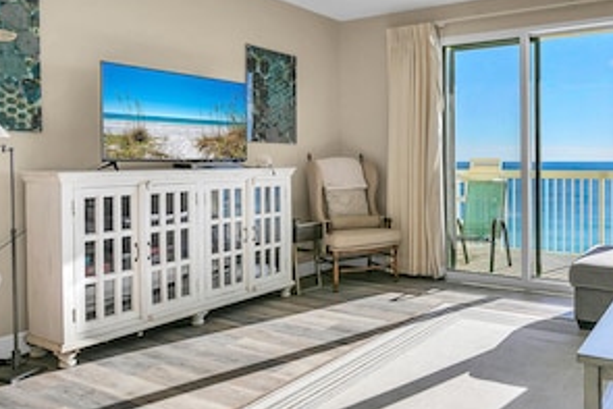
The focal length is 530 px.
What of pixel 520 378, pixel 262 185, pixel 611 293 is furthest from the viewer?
pixel 262 185

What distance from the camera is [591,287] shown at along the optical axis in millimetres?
3067

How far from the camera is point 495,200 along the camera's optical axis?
4.62 meters

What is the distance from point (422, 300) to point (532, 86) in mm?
2052

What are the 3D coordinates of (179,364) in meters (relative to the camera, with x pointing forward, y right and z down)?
(3.19, -0.62, 0.86)

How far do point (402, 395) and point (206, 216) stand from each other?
78.6 inches

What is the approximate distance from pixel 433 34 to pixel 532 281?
2.41 m

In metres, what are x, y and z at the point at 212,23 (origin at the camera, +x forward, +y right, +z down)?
(4.42, -0.65, -1.42)

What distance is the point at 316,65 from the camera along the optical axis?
5.30m

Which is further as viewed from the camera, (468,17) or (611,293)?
(468,17)

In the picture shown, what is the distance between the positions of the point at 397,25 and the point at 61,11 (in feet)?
8.94

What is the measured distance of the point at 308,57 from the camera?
205 inches

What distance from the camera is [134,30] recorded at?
3971 millimetres

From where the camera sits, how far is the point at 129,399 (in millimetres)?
2785

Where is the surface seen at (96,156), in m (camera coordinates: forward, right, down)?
(3.90, -1.26, -0.32)

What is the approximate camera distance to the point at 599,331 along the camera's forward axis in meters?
1.88

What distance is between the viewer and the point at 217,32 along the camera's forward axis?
4.45 metres

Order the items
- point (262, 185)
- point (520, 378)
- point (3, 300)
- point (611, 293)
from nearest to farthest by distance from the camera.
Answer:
point (520, 378), point (611, 293), point (3, 300), point (262, 185)

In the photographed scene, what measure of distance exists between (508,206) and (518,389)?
2.42 meters

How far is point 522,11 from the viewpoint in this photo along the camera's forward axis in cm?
415

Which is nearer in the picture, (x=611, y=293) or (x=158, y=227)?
(x=611, y=293)

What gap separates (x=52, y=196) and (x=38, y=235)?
0.27m

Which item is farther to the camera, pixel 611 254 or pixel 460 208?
pixel 460 208
